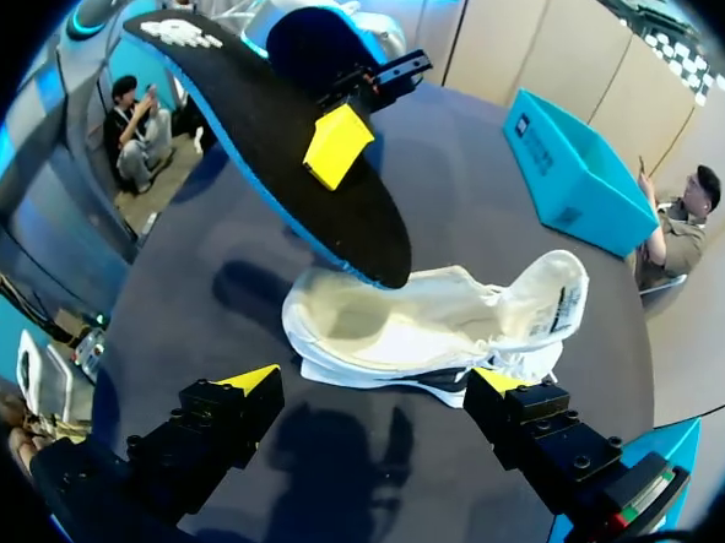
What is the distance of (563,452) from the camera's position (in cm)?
3.8

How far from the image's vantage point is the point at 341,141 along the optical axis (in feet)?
0.367

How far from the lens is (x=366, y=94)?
136 millimetres

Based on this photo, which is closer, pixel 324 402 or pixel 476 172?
pixel 324 402

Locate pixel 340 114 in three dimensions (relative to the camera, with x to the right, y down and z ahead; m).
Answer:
(-0.012, -0.076, 0.109)

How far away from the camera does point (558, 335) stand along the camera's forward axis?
0.111 metres

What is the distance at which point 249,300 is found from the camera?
10.64 inches

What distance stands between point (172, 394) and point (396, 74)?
14.25 inches

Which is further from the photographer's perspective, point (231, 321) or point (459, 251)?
point (459, 251)

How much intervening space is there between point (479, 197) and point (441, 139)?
177 mm

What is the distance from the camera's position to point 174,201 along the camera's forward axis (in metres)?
0.337

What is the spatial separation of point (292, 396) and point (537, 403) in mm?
223

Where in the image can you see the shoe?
(432,325)

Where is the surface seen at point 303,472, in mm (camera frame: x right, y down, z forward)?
(-59, 190, 187)

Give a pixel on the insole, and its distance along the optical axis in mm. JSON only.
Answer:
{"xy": [272, 135], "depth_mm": 91}

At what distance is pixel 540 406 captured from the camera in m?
0.057

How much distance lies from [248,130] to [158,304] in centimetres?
29.3

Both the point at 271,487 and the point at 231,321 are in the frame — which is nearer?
the point at 271,487

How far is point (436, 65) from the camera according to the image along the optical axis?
1320 millimetres
